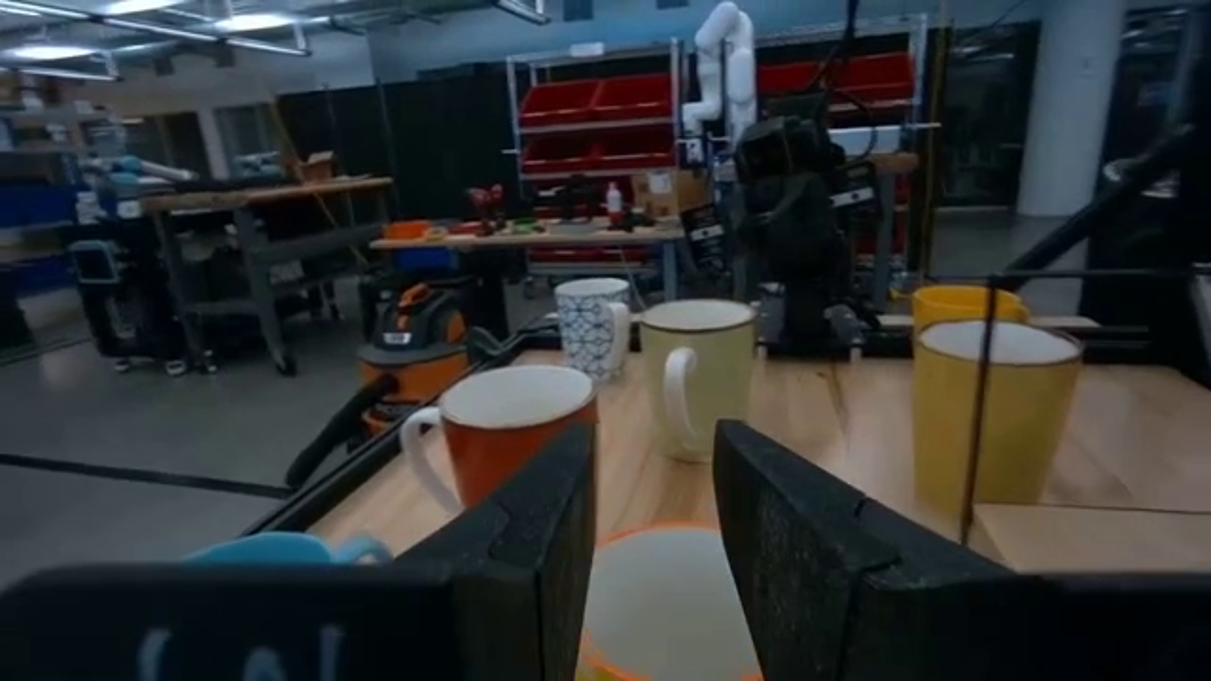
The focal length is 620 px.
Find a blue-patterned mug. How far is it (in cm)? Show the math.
Position in the image: (591, 299)
Edges: (561, 329), (629, 329)
Size in the image = 629 - 561 = 68 px
Real size: about 7.9 cm
Distance from the camera = focal length * real size / size in the image = 620 * 7.9 / 68 = 72.0 cm
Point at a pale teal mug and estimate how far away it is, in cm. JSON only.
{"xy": [271, 547], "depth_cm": 27.1}
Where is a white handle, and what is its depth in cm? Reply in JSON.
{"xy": [684, 358], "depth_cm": 45.4}
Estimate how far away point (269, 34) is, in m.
4.895
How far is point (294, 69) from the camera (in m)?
4.934
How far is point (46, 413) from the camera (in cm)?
316.8
